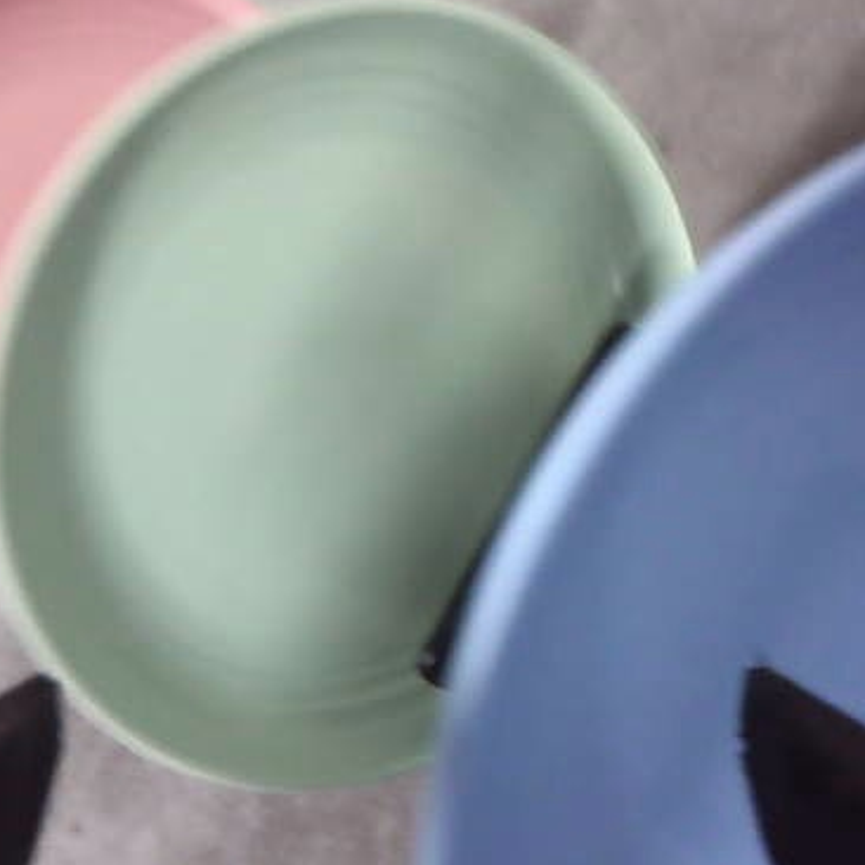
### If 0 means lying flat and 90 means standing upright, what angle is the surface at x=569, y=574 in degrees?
~74 deg.

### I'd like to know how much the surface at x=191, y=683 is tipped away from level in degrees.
~79 deg.

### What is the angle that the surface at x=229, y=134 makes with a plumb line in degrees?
~7 deg.

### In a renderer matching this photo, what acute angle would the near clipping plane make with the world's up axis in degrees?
~48 deg.

